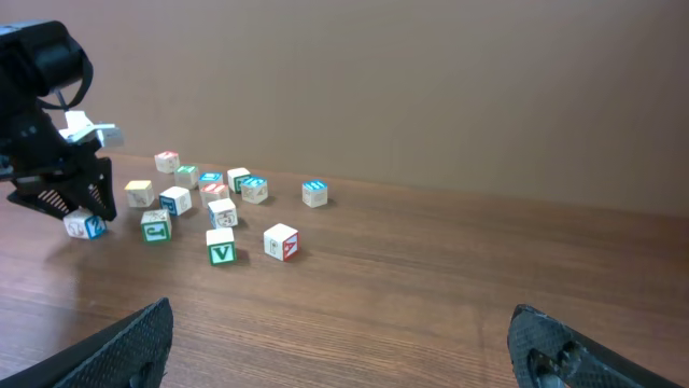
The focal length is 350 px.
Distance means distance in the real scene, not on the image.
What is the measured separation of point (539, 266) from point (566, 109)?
249 mm

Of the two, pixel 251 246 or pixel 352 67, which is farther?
pixel 352 67

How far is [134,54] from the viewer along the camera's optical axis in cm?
61.0

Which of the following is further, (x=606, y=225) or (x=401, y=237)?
(x=606, y=225)

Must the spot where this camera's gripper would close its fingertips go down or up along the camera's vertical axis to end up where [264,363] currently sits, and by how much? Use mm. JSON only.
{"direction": "down", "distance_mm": 105}

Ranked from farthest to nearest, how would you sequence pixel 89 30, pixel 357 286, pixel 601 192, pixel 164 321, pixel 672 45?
pixel 89 30
pixel 601 192
pixel 672 45
pixel 357 286
pixel 164 321

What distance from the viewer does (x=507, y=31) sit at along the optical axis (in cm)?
48.3

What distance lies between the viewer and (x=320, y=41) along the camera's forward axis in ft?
1.77

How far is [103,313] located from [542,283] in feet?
1.49

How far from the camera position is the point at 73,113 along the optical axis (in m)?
0.43

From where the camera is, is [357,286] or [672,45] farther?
[672,45]

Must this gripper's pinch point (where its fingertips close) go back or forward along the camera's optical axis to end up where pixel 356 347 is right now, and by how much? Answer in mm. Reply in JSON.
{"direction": "forward", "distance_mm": 209}

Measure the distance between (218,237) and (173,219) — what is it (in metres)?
0.12

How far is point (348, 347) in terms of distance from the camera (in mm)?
303

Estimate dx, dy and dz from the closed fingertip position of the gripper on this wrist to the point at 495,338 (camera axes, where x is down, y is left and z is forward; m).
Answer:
(0.099, -0.142, 0.223)

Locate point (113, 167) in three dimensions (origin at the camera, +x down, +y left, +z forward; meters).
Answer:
(-0.046, 0.416, 0.634)

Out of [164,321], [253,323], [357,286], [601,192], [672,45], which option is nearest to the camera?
[164,321]

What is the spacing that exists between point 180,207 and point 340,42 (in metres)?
0.34

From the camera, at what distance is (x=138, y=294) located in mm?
349

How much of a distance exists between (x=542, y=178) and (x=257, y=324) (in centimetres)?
49.0

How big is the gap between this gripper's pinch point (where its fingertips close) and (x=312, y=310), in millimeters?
260

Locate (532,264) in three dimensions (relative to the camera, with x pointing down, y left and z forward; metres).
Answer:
(0.087, -0.232, 0.421)

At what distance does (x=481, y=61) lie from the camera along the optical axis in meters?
0.51

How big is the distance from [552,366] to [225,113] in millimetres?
630

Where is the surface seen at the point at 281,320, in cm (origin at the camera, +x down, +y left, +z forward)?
(12.0, 5.6, 32.7)

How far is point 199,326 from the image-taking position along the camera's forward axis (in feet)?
1.04

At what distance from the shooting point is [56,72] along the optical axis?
346 millimetres
